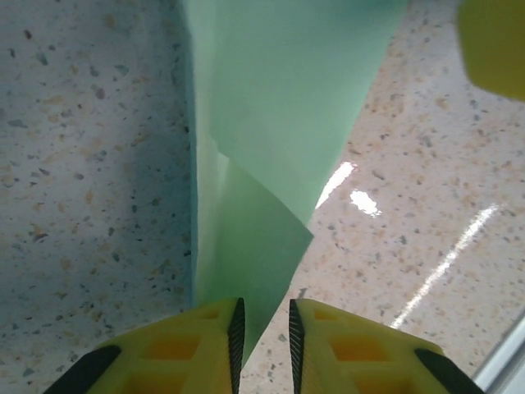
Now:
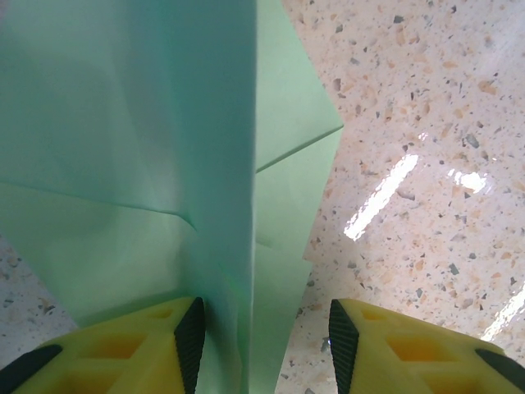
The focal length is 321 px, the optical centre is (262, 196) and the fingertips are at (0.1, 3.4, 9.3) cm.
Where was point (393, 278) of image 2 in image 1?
[360, 242]
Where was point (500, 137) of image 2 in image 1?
[444, 142]
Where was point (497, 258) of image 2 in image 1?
[432, 235]
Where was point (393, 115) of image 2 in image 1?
[377, 109]
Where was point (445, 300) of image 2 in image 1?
[394, 264]
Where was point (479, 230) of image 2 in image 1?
[424, 211]
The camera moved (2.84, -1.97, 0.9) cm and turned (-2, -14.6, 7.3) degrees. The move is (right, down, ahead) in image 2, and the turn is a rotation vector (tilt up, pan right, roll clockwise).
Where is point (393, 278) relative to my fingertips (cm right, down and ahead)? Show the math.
Same point in image 1: (360, 242)
Lens distortion: small
Without the rotation = (360, 242) rotated by (2, 14.6, -7.3) degrees = (464, 216)
Shift in x = 464 - 393 = 71 px
Pixels from centre = 464 - 262 = 202 px
Depth = (focal length * move right - pixels from centre * move ahead) / shift = (321 * 2.84 - 202 * 0.9) / 71 = (911.64 - 181.8) / 71 = 729.84 / 71 = 10.3 cm
Right of the camera = (x - centre x) * depth / focal length = (393 - 262) * 10.3 / 321 = 4.2 cm
Down from the camera = (y - centre y) * depth / focal length = (278 - 196) * 10.3 / 321 = 2.6 cm
Offset = (right, down, depth) - fingertips = (4.2, 2.6, 10.3) - (0.1, 3.4, 9.3) = (4.1, -0.8, 1.0) cm
Is that point where the fingertips would close? maybe
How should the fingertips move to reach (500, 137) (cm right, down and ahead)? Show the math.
Same point in image 1: (444, 142)
Lens distortion: small
Without the rotation = (444, 142) rotated by (2, 14.6, -7.3) degrees = (564, 84)
Shift in x = 564 - 500 = 64 px
Pixels from centre = 564 - 262 = 302 px
Depth = (focal length * move right - pixels from centre * move ahead) / shift = (321 * 2.84 - 302 * 0.9) / 64 = (911.64 - 271.8) / 64 = 639.84 / 64 = 10.0 cm
Right of the camera = (x - centre x) * depth / focal length = (500 - 262) * 10.0 / 321 = 7.4 cm
Down from the camera = (y - centre y) * depth / focal length = (137 - 196) * 10.0 / 321 = -1.8 cm
Offset = (right, down, depth) - fingertips = (7.4, -1.8, 10.0) - (0.1, 3.4, 9.3) = (7.3, -5.2, 0.7) cm
Is that point where the fingertips would close? no
